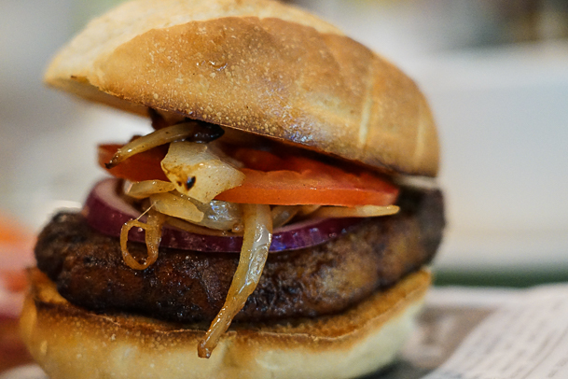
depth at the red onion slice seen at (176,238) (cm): 21.9
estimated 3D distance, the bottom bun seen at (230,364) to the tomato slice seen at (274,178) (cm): 4.7
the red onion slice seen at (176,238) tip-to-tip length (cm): 7.0
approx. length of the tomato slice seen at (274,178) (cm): 7.6
